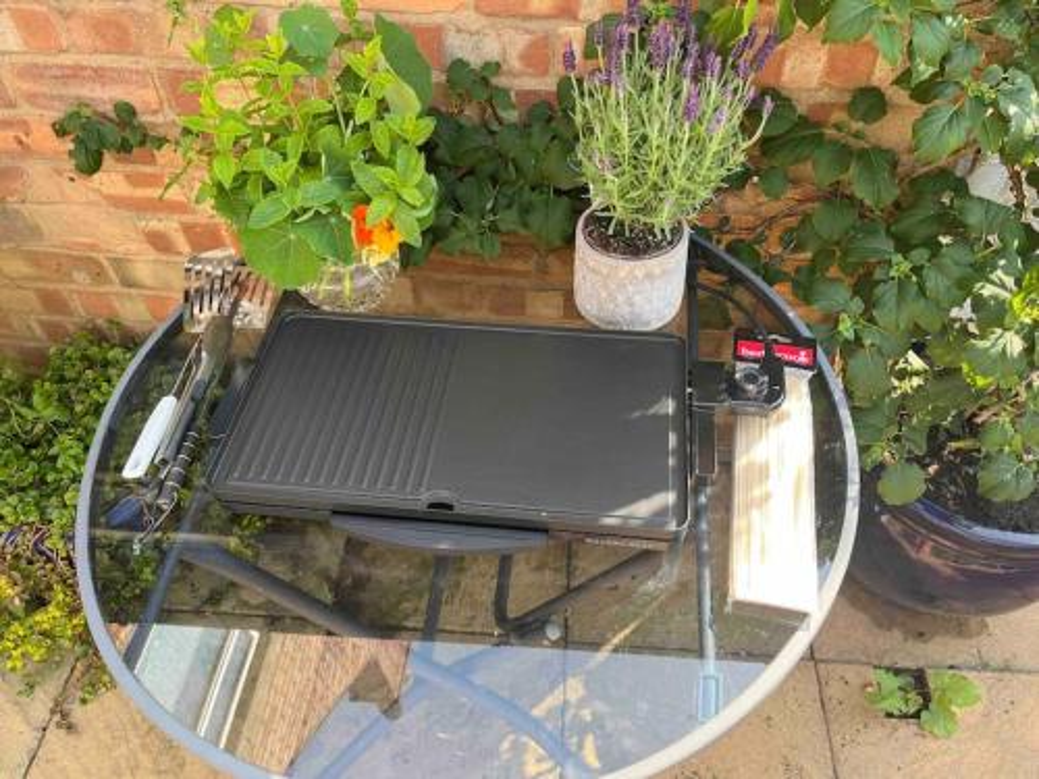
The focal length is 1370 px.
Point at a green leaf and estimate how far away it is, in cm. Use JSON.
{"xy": [406, 59], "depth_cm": 158.4}
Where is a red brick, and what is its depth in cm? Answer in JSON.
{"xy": [84, 86], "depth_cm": 178.8}
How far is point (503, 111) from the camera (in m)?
1.693
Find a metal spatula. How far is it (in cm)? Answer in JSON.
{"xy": [217, 320], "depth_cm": 168.3}
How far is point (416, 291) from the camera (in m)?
1.818
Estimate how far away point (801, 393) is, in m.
1.608
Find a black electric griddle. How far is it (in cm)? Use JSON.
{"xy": [464, 424], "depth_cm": 150.1}
